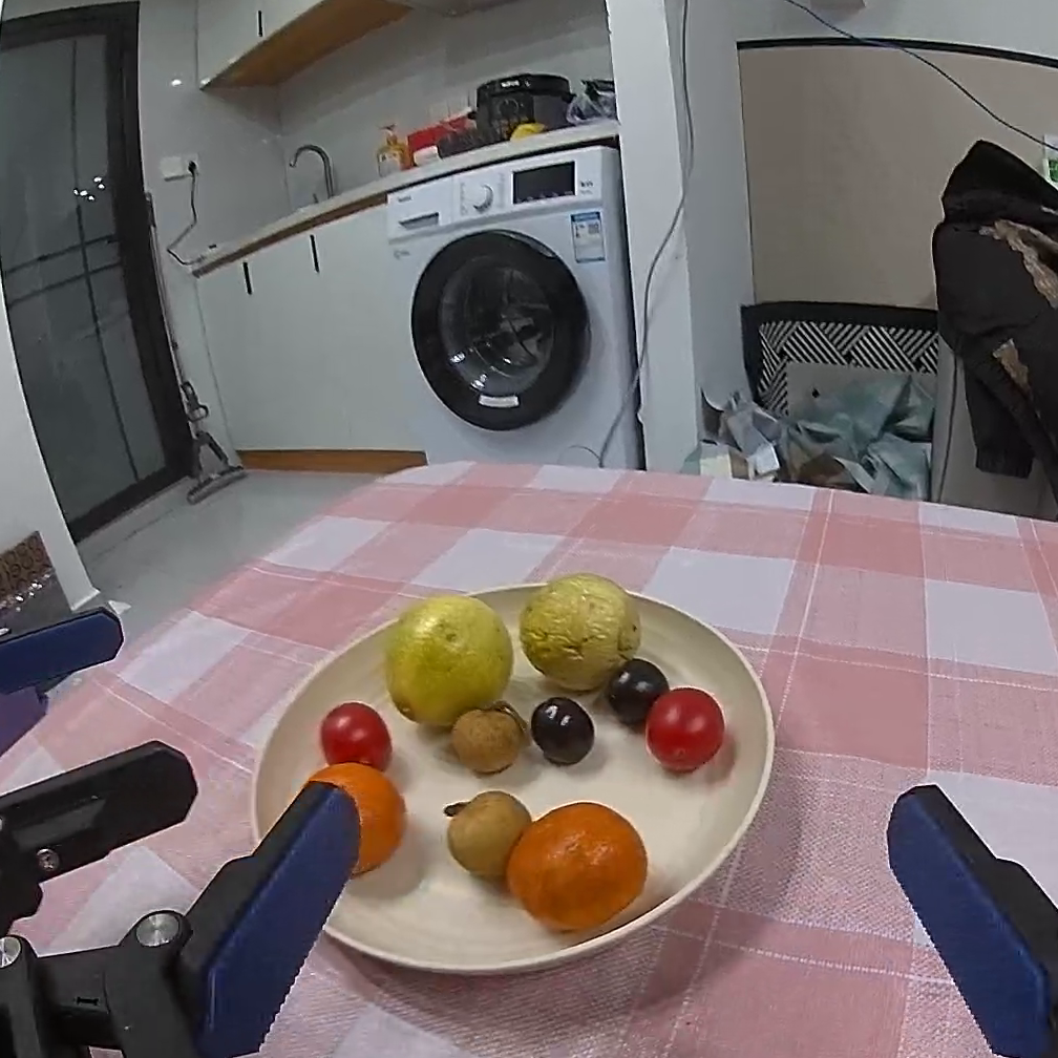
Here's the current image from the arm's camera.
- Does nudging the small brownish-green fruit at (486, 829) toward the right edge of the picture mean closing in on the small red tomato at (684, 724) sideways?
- Yes
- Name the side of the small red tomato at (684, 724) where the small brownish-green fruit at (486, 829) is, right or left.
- Left
